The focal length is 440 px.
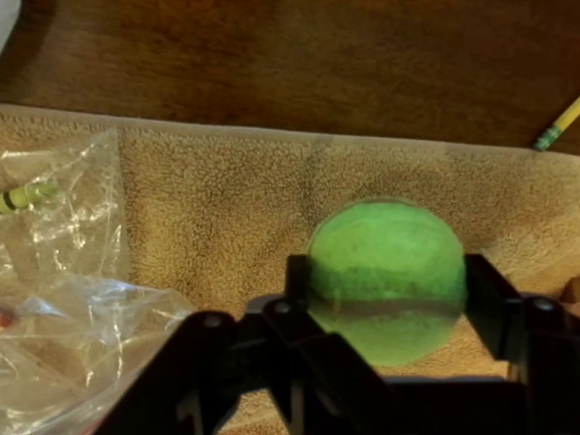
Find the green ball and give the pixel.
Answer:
(386, 260)

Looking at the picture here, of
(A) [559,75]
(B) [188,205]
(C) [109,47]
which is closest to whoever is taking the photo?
(C) [109,47]

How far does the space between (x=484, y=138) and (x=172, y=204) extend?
0.170 metres

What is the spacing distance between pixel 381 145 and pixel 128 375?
165 mm

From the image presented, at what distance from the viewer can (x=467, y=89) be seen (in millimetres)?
228

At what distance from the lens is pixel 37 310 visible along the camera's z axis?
0.202 metres

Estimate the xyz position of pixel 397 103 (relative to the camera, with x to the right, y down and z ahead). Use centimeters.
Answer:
(5.4, -5.8, 22.3)

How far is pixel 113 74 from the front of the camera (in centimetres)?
19.0

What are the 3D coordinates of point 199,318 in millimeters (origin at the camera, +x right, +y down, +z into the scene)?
(-23, 26, 116)

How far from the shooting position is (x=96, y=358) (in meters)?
0.203

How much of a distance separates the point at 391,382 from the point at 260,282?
147 mm

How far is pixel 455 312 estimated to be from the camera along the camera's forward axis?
149mm

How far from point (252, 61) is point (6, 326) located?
162 millimetres

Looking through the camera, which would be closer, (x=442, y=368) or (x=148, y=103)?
(x=148, y=103)

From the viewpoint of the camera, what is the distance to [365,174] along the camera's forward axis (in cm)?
23.0

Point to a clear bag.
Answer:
(37, 320)

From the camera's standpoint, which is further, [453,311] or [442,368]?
[442,368]

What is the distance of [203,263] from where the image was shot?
22.6cm

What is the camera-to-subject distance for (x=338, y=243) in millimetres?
151
